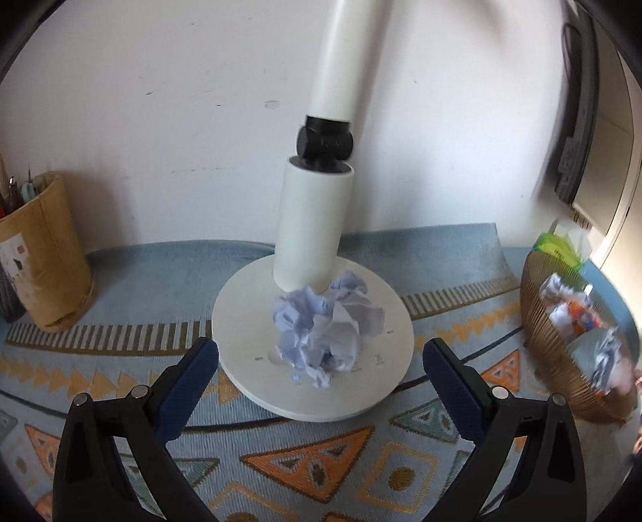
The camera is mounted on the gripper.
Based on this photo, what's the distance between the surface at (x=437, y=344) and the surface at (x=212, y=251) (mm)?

209

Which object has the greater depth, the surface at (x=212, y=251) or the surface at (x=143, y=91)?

surface at (x=212, y=251)

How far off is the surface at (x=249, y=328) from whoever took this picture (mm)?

160

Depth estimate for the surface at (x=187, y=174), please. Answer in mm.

179

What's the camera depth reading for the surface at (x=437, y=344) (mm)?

92

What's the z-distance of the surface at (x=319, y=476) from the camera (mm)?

104

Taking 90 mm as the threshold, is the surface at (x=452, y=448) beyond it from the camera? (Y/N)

Y

